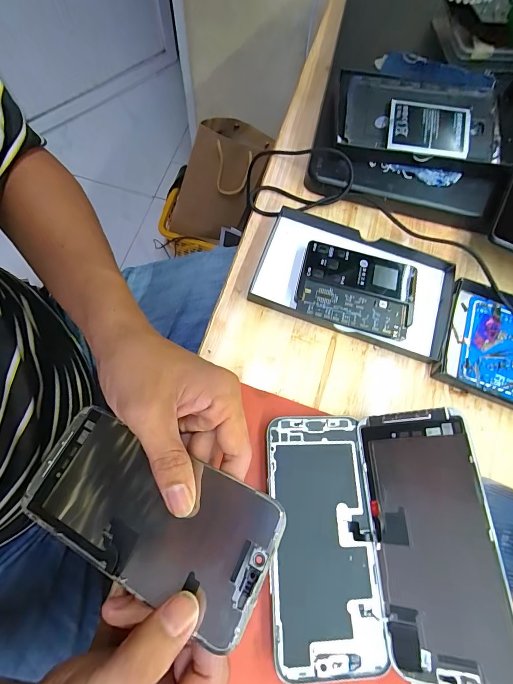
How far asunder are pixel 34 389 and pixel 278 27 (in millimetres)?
869

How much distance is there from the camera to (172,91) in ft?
4.628

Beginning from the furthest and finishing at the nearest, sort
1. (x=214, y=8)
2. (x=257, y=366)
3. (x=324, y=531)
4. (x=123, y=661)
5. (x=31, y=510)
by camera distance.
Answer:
(x=214, y=8) → (x=257, y=366) → (x=324, y=531) → (x=31, y=510) → (x=123, y=661)

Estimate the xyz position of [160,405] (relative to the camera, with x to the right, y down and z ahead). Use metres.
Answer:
(-0.054, 0.035, 0.188)

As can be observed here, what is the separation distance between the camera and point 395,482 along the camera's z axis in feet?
0.783

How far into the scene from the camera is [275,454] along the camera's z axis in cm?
25.4

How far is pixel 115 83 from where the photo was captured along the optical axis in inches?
54.27

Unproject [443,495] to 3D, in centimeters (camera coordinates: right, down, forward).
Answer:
(12.3, 10.1, 22.1)

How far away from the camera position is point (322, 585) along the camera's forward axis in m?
0.227

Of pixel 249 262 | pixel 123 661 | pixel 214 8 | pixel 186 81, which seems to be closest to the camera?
pixel 123 661

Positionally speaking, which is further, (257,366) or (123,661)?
(257,366)

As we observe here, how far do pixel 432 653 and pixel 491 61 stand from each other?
0.554m

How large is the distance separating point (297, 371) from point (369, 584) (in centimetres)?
15.7

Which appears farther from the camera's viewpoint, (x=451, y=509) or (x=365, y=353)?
(x=365, y=353)

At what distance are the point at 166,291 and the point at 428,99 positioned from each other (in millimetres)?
351

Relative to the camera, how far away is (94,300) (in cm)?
22.6

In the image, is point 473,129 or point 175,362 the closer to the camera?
point 175,362

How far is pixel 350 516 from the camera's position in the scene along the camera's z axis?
0.243 metres

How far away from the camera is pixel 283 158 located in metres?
0.365

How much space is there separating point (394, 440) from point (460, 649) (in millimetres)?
119

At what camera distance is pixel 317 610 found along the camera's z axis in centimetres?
22.2

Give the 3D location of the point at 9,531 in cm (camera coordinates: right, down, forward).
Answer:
(-23.1, 17.8, 31.5)

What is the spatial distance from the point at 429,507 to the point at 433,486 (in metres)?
0.014
